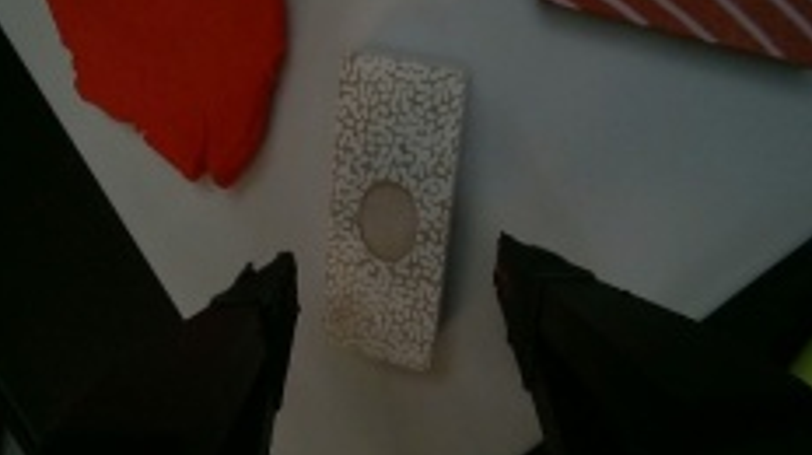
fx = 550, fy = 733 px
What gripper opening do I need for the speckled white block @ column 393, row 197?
approximately 3.6cm
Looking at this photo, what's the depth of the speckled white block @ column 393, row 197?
approximately 16.8cm
